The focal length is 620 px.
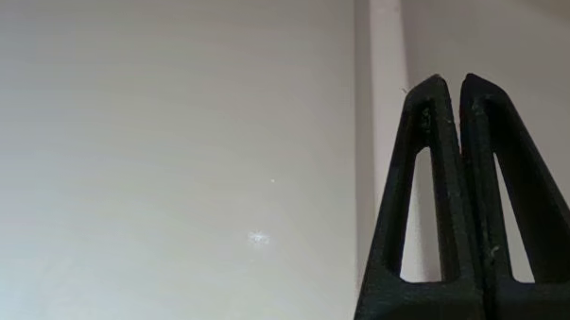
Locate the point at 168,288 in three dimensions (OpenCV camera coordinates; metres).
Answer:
(-0.048, 0.054, 0.278)

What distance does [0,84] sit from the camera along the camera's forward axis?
0.364m

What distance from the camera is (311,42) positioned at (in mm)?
375

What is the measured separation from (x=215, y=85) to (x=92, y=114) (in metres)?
0.065

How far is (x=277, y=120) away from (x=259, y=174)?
0.037m

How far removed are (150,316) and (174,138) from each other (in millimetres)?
98

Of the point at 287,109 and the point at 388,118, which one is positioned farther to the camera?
the point at 287,109

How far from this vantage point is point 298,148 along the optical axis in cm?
32.2

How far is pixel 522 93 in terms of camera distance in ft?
1.326

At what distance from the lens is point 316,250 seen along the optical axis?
283 mm

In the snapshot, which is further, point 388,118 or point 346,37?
point 346,37

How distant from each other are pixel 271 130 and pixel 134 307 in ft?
0.361

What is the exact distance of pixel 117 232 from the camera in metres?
0.298

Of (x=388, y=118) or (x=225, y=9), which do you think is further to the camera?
(x=225, y=9)

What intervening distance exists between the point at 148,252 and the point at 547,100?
0.279 m

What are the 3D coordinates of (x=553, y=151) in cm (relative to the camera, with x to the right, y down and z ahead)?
(17.4, -0.5, 37.8)

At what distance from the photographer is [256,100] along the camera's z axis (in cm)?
34.6

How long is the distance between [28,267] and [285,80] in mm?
155

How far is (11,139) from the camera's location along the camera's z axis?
0.338 meters

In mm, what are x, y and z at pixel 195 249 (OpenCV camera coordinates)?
(-38, 40, 289)

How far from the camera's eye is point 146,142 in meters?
0.332
